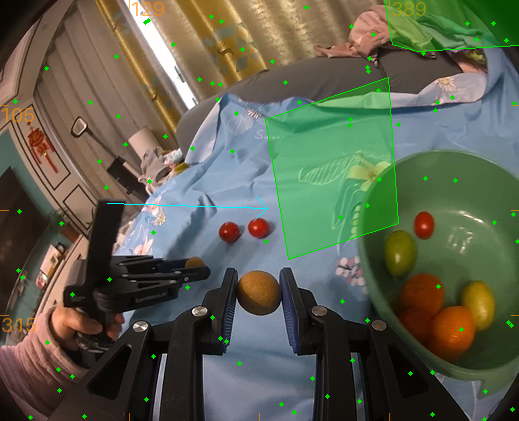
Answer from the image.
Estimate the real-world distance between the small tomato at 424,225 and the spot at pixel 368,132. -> 28.5cm
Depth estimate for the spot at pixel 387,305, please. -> 8.3cm
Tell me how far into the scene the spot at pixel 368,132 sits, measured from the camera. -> 35.1cm
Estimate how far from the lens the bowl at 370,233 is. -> 14.3cm
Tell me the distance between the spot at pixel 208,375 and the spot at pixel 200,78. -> 119.8cm
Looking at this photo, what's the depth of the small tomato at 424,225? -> 15.5cm
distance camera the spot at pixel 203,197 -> 38.3cm
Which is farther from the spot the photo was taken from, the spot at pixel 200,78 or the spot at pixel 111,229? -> the spot at pixel 200,78
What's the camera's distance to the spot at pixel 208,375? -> 13.6cm
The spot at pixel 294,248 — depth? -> 24.0cm
